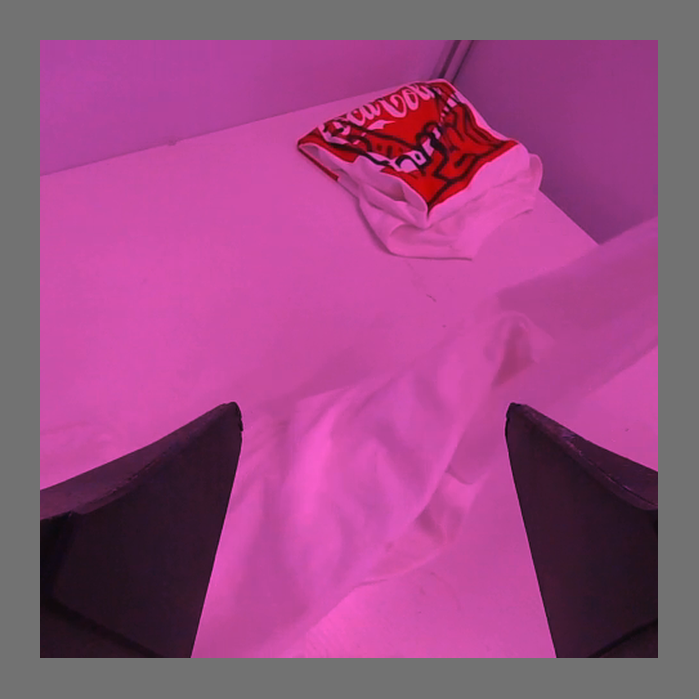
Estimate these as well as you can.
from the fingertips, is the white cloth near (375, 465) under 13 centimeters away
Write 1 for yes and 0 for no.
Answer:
0
